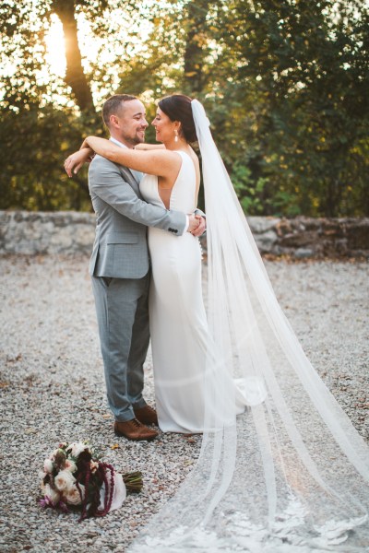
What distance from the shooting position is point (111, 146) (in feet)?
11.1

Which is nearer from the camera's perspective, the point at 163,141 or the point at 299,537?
the point at 299,537

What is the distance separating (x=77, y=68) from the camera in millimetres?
8188

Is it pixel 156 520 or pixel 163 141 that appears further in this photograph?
pixel 163 141

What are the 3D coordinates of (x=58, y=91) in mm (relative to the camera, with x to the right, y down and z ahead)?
(-1942, -2852, 8695)

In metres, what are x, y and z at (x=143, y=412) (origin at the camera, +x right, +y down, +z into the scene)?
(-0.27, 0.90, 3.74)

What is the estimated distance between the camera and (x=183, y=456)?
10.6 ft

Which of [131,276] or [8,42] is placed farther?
[8,42]

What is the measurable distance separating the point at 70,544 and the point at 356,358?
3.17 metres

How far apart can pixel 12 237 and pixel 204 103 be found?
3949 millimetres

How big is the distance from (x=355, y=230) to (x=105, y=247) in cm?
696

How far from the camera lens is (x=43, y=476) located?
2.73m

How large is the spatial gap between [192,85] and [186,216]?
669 cm

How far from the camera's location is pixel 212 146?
3.42 meters

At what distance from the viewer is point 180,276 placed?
3.43 meters

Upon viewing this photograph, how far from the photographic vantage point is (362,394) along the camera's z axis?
4027mm

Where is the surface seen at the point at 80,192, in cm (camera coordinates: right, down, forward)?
(-207, -168, 1124)

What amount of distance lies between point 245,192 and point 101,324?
773 centimetres

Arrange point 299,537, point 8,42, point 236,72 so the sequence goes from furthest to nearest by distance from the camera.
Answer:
point 236,72 → point 8,42 → point 299,537

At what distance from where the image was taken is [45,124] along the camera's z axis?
9797mm

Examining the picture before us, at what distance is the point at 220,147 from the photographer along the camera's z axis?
9.84 meters

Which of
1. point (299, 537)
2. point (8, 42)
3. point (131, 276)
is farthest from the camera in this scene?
point (8, 42)

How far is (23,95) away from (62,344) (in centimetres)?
473
